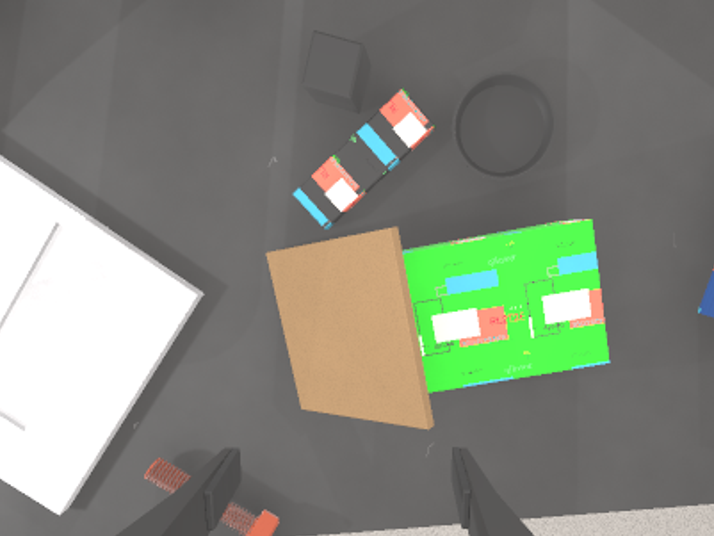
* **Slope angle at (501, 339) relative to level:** 0°
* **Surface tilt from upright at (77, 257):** 90°
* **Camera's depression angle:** 81°
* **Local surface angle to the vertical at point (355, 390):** 50°
